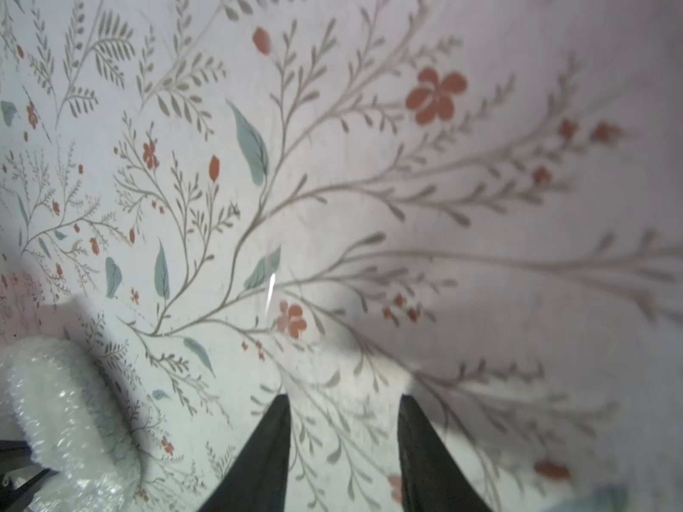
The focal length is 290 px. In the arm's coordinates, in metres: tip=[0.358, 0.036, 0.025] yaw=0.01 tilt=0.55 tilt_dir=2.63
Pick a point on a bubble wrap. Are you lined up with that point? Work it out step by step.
Bubble wrap: at (49, 404)
Going straight down, the gripper lands at: (364, 387)
Offset right in the image ≈ -0.216 m
Offset up in the image ≈ -0.065 m
Image right, in the arm's axes = (cos(yaw), sin(yaw)) = (cos(0.01), sin(0.01)) = (1.000, 0.010)
Image up, in the arm's axes = (-sin(yaw), cos(yaw)) = (-0.010, 1.000)
Move = offset right · image right + offset up · image up = -0.216 · (1.000, 0.010) + (-0.065) · (-0.010, 1.000) = (-0.215, -0.067) m
Target = tip + move = (0.358, 0.036) + (-0.215, -0.067) = (0.143, -0.031) m
Length of the move = √((-0.215)² + (-0.067)²) = 0.225 m
Lined up (within 0.02 m)? 0.225 ≥ 0.02, so no
